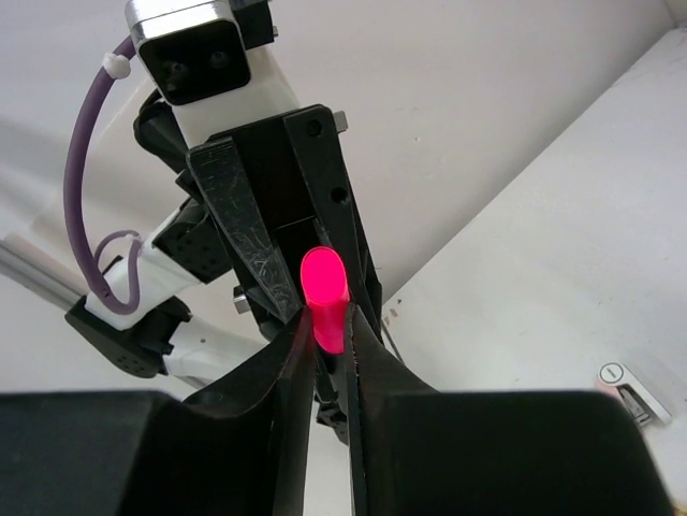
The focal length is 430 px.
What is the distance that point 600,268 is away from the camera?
506mm

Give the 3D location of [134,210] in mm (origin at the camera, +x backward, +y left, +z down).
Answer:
(-710, 355, -86)

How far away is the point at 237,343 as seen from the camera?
51.4 centimetres

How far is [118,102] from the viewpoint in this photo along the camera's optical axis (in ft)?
2.143

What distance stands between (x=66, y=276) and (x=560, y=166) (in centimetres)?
82.3

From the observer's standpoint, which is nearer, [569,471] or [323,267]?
[569,471]

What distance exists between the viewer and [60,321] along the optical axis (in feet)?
2.296

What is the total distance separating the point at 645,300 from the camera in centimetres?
44.1

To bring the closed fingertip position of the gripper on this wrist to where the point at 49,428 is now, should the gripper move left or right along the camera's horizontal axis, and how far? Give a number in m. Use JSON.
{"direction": "left", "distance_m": 0.018}

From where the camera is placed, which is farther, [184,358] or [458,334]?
[458,334]

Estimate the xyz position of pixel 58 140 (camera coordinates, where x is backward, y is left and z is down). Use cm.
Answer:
(-65.9, 45.1, -19.0)

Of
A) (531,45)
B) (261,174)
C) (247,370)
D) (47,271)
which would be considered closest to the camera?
(247,370)

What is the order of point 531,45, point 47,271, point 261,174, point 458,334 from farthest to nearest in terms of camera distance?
1. point 531,45
2. point 47,271
3. point 458,334
4. point 261,174

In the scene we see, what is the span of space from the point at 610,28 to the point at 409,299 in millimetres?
579

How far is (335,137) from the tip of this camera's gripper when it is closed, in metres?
0.087

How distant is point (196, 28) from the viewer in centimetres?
16.8

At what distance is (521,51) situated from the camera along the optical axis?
71.1 centimetres

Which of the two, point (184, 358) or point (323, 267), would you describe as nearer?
point (323, 267)

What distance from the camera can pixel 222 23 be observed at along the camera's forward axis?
0.557 feet

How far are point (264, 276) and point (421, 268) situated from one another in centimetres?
66.5

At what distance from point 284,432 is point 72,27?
2.489ft

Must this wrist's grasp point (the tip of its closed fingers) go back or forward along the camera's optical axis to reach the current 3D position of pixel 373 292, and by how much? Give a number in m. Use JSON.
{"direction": "forward", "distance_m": 0.074}

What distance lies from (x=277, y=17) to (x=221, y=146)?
1.834 feet

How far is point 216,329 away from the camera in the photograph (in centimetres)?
51.9

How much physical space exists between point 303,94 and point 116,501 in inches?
28.19

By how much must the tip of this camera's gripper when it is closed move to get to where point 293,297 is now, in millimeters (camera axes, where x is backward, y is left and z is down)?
(-37, 18, -3)

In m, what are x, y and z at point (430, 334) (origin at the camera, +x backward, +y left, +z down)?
(-0.653, -0.131, 0.113)
